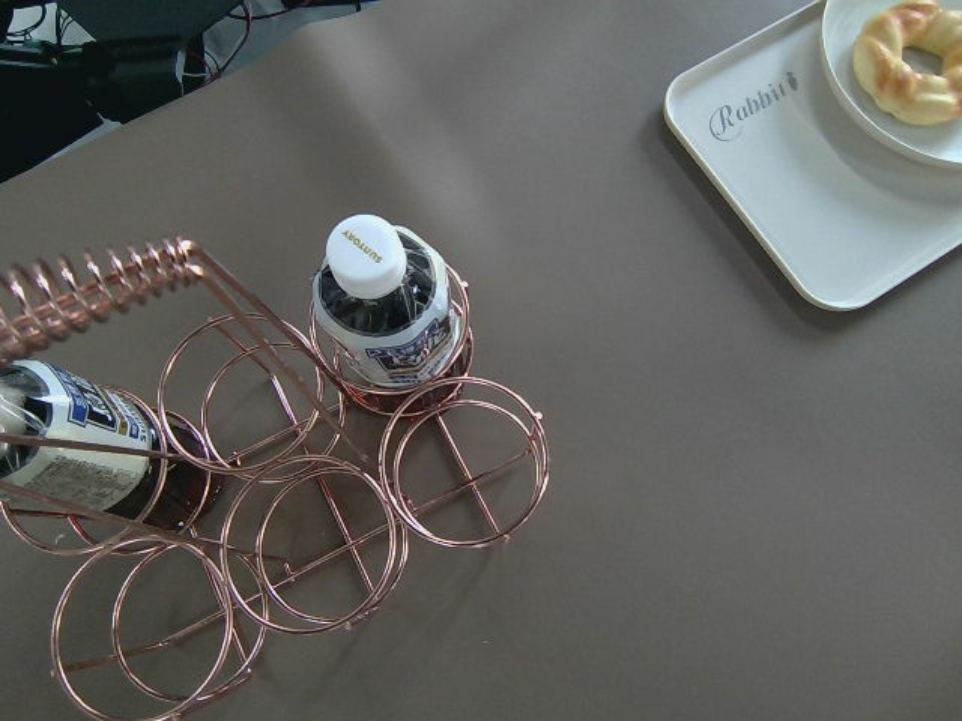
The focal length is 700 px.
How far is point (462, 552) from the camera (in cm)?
45.3
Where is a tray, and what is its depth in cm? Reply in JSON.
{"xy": [847, 214], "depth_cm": 51.3}
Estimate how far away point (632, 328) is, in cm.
49.3
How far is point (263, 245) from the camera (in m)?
0.512
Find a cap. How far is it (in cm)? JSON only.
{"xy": [366, 251], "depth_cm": 27.5}
